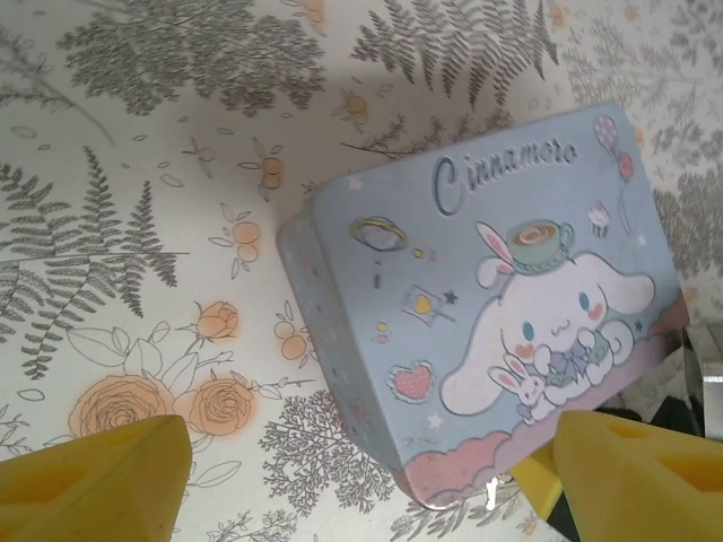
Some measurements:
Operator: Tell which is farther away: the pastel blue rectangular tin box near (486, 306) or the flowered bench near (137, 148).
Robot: For the pastel blue rectangular tin box near (486, 306) versus the flowered bench near (137, 148), the deeper object is the flowered bench.
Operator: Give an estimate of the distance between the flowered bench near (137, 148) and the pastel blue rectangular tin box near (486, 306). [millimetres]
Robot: The distance of the flowered bench near (137, 148) from the pastel blue rectangular tin box near (486, 306) is about 170 mm.
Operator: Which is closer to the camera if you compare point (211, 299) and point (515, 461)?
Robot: Of point (211, 299) and point (515, 461), the camera is closer to point (515, 461).
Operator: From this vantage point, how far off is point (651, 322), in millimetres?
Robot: Measured from the camera, point (651, 322) is 210 mm away.
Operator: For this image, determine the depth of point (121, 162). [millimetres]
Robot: Measured from the camera, point (121, 162) is 198 mm away.
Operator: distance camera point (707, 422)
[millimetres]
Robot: Point (707, 422) is at a depth of 189 mm.
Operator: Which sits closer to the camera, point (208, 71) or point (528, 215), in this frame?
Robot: Out of point (208, 71) and point (528, 215), closest to the camera is point (528, 215).
